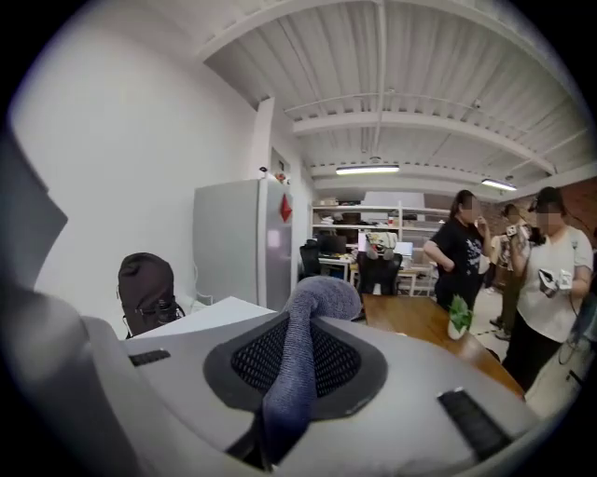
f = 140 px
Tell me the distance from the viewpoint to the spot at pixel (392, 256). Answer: 132.0cm.
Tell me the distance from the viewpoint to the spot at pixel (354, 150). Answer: 242.5cm.
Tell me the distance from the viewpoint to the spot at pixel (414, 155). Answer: 214.9cm.
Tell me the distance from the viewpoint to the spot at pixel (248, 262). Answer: 70.1cm.
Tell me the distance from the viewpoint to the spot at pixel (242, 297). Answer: 71.8cm.
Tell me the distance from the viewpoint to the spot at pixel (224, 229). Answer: 72.2cm.
